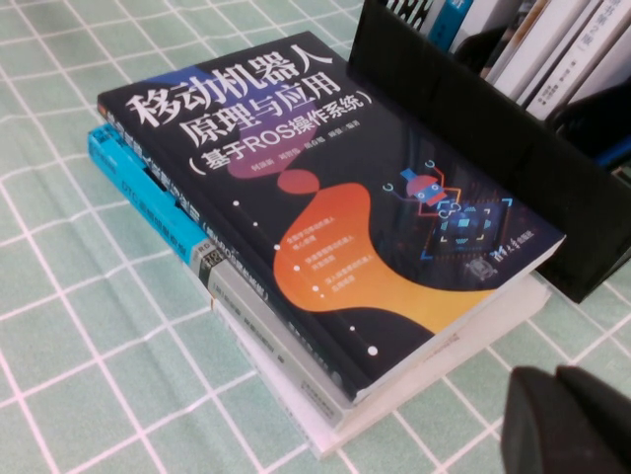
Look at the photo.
**Question:** Estimate how far the cyan-and-grey book seen at (186, 221) lies from the spot at pixel (611, 326) in the physical scene. Give it in millimeters.
**Answer:** About 259 mm.

**Question:** Is the cyan-and-grey book seen at (186, 221) nearer the camera than the spot at pixel (611, 326), or is it the reverse?
**Answer:** The cyan-and-grey book seen at (186, 221).

**Question:** How much distance separates the camera from the spot at pixel (298, 19)? Give it in millimeters.
**Answer:** About 495 mm.

**Question:** Estimate the distance from the camera to the spot at pixel (310, 74). Give it in millimeters.
**Answer:** About 383 mm.

**Question:** camera to the spot at pixel (542, 349) distance pls
Give it in millimeters.
**Answer:** About 342 mm.

**Question:** What's the depth to the spot at pixel (245, 370)? Give it in millimeters.
**Answer:** About 296 mm.

